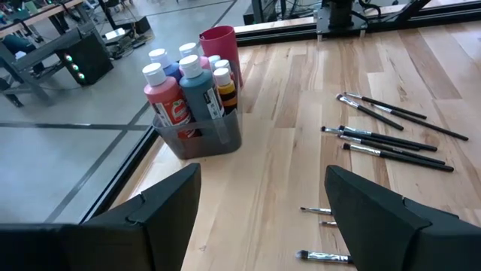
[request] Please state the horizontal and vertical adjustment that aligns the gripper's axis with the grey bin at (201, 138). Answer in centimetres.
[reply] 7.6 to the left, 8.0 down
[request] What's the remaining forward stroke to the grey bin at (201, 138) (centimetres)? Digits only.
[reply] 27.4
